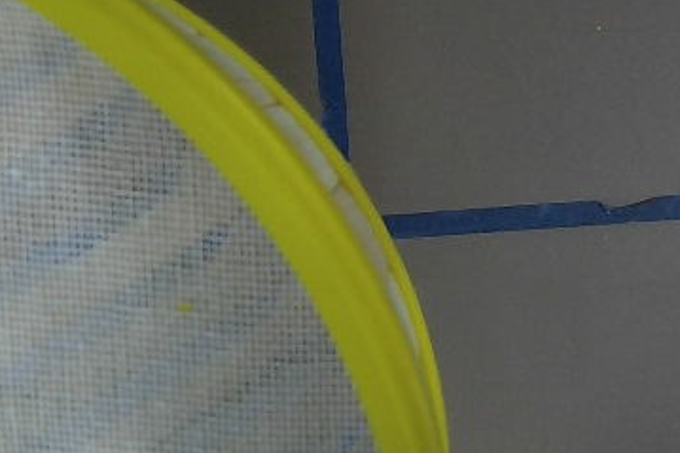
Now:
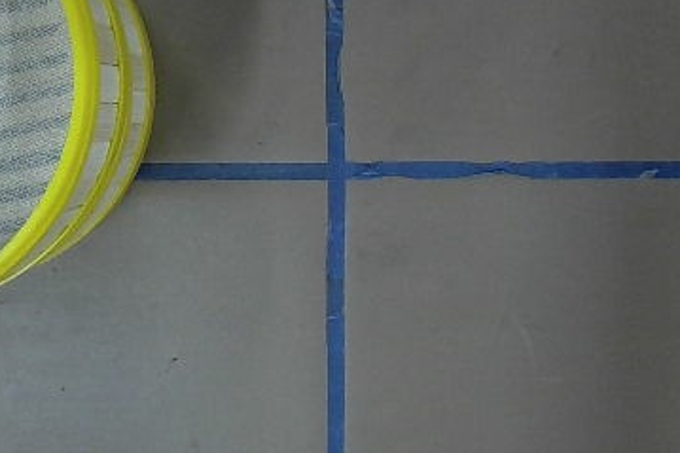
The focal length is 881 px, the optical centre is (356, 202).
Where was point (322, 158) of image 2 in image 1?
out of view
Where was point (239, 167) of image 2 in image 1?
out of view
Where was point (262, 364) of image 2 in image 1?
out of view
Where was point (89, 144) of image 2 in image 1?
out of view
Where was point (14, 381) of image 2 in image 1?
out of view
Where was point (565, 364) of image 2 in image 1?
out of view
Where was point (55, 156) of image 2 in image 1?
out of view
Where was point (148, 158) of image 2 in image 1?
out of view
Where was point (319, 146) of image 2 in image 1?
out of view
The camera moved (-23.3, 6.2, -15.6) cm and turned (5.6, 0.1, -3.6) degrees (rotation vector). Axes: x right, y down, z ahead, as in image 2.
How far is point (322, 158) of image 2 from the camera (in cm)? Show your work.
Match in image 1: out of view, so can't triangulate
Depth by eye ≈ 49.7 cm
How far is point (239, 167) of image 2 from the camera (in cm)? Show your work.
Match in image 1: out of view, so can't triangulate
Depth by eye ≈ 49.7 cm
